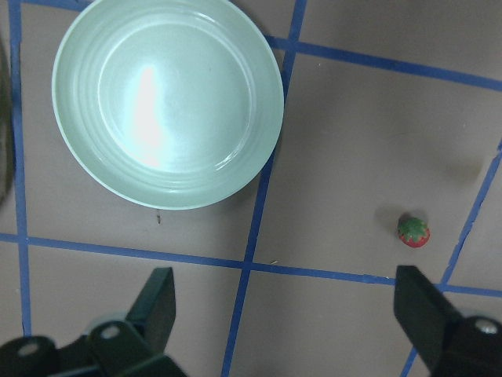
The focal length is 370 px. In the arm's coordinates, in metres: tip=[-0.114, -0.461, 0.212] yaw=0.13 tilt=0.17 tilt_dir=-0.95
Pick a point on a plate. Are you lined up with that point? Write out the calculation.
Plate: pixel (168, 98)
Spot straight below the gripper: (256, 155)
Error right in the image ≈ -0.077 m
Error up in the image ≈ 0.053 m
Image right, in the arm's axes = (cos(yaw), sin(yaw)) = (cos(0.13), sin(0.13)) = (0.992, 0.130)
Image up, in the arm's axes = (-sin(yaw), cos(yaw)) = (-0.130, 0.992)
Move = error right * image right + error up * image up = -0.077 * (0.992, 0.130) + 0.053 * (-0.130, 0.992) = (-0.083, 0.043) m
Target = tip + move = (-0.114, -0.461) + (-0.083, 0.043) = (-0.197, -0.418) m
Distance to move = sqrt((-0.083)^2 + 0.043^2) = 0.093 m
Lined up (within 0.02 m)? 0.093 >= 0.02, so no
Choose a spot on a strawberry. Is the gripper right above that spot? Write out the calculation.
Strawberry: pixel (413, 233)
Spot straight below the gripper: (256, 155)
Error right in the image ≈ 0.161 m
Error up in the image ≈ -0.089 m
Image right, in the arm's axes = (cos(yaw), sin(yaw)) = (cos(0.13), sin(0.13)) = (0.992, 0.130)
Image up, in the arm's axes = (-sin(yaw), cos(yaw)) = (-0.130, 0.992)
Move = error right * image right + error up * image up = 0.161 * (0.992, 0.130) + (-0.089) * (-0.130, 0.992) = (0.171, -0.067) m
Target = tip + move = (-0.114, -0.461) + (0.171, -0.067) = (0.057, -0.528) m
Distance to move = sqrt(0.171^2 + (-0.067)^2) = 0.184 m
Lined up (within 0.02 m)? 0.184 >= 0.02, so no
